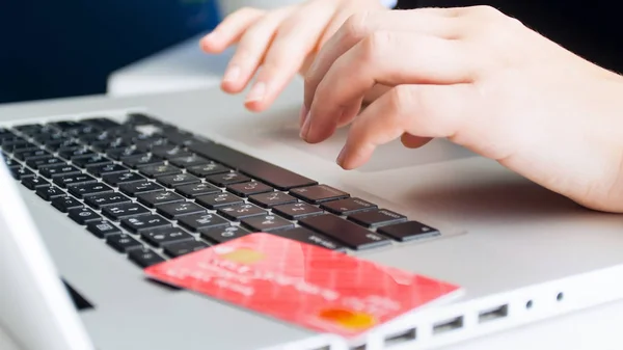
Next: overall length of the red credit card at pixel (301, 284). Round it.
Approximately 9 cm.
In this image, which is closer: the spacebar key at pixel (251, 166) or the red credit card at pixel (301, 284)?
Should be the red credit card.
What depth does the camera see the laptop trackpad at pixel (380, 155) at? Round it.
About 53 cm.
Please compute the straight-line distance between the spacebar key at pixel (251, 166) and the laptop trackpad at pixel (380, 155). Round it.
Estimated: 6 cm.
